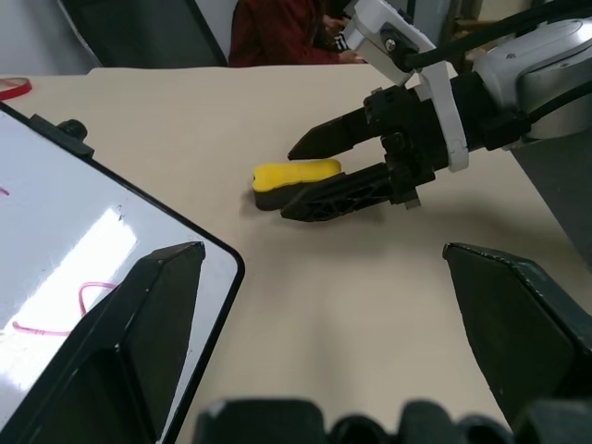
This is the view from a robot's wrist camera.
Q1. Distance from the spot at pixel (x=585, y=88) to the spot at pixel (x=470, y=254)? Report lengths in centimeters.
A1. 17.2 cm

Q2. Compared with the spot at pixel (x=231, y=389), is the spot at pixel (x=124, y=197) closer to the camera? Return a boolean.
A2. false

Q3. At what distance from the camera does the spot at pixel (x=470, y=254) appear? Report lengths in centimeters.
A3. 8.9 cm

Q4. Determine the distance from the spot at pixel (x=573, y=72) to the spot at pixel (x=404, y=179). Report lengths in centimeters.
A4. 10.3 cm

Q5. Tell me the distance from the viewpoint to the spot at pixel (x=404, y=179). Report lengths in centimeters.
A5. 22.0 cm

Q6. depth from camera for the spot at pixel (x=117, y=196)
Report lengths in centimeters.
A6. 20.9 cm

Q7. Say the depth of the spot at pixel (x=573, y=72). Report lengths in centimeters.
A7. 19.2 cm

